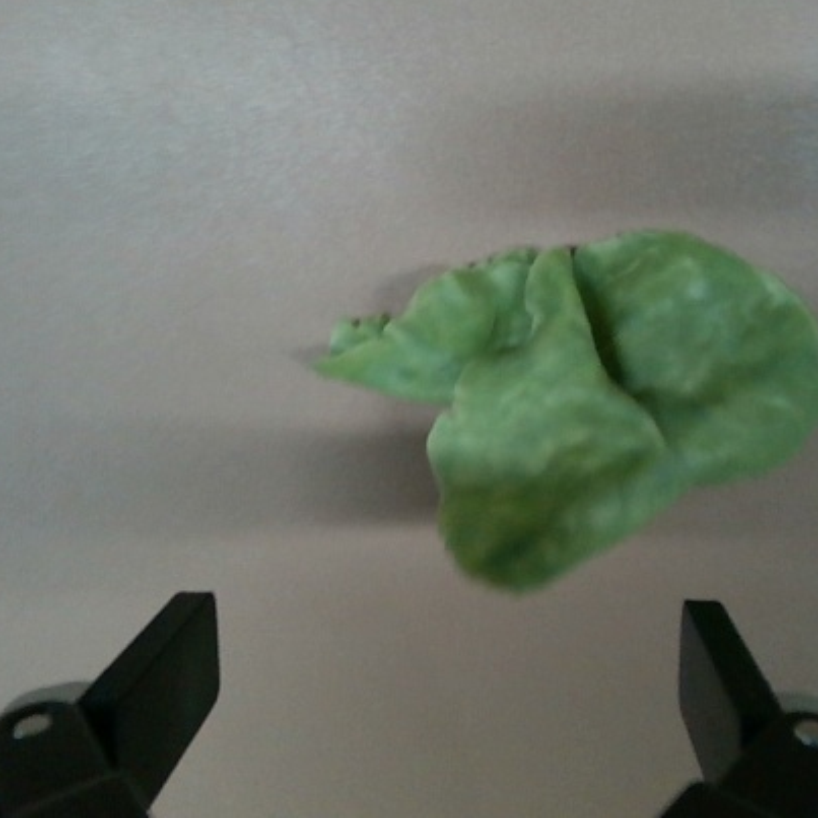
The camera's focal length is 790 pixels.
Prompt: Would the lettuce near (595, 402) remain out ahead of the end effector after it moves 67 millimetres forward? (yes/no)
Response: No

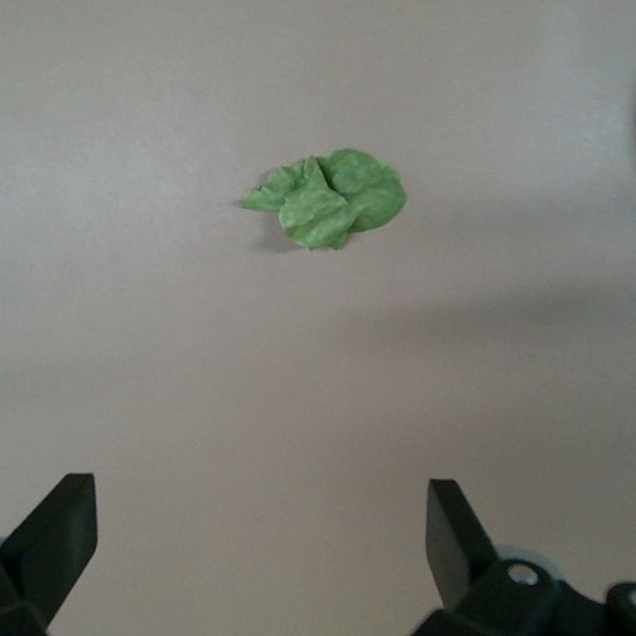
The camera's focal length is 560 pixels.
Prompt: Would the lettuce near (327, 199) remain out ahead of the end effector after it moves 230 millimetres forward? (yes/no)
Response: Yes

